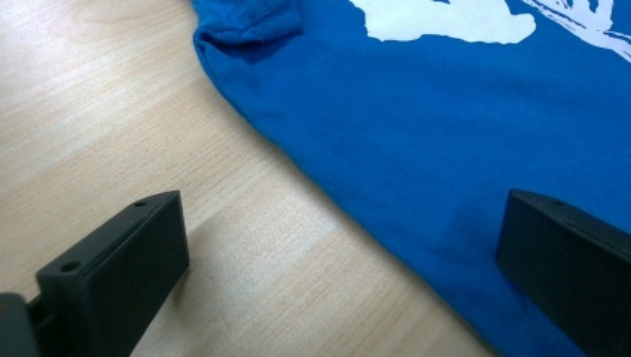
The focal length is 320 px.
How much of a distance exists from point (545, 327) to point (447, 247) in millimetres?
30

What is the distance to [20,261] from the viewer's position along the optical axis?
95 mm

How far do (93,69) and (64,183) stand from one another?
2.09 inches

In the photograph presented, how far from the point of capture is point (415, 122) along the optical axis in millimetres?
118

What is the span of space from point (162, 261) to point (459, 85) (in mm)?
119

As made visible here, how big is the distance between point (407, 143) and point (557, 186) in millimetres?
52

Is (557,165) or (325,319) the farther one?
(557,165)

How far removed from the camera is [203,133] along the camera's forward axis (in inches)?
4.61

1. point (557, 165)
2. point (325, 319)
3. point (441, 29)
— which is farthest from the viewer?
point (441, 29)

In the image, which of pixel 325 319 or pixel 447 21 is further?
pixel 447 21

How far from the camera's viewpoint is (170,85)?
0.418 feet

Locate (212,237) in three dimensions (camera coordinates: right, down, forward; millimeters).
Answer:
(-32, 18, 99)

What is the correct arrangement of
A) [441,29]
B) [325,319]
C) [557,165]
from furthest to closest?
[441,29] > [557,165] > [325,319]

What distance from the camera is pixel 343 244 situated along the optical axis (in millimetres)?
99

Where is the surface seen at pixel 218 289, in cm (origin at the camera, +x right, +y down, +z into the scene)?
(-2.8, 3.2, 9.2)

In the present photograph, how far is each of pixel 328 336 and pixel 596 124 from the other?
123mm

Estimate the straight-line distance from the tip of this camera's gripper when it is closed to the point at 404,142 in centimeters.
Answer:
3.0

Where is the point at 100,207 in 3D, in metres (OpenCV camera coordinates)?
(-0.069, 0.009, 0.103)

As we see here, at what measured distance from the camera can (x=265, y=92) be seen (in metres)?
0.12

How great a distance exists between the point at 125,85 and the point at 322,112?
7.9cm

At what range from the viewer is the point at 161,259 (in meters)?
0.07

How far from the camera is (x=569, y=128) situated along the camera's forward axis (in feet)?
0.39

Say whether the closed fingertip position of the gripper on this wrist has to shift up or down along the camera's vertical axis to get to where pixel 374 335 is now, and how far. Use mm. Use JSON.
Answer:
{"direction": "down", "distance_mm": 35}

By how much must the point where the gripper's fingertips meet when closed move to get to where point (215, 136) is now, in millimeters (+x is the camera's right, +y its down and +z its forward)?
(-46, -23, 3)

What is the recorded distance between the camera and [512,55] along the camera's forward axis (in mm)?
133

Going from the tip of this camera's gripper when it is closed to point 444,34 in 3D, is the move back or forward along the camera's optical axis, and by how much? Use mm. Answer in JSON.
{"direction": "forward", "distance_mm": 24}

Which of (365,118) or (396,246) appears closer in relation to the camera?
(396,246)
